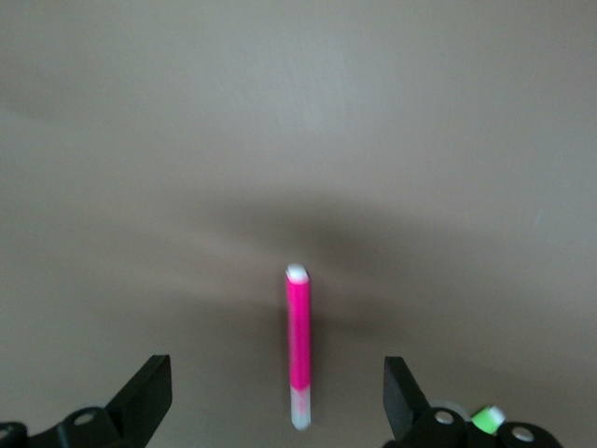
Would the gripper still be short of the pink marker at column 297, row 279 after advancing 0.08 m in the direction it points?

yes

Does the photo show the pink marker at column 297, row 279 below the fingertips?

no

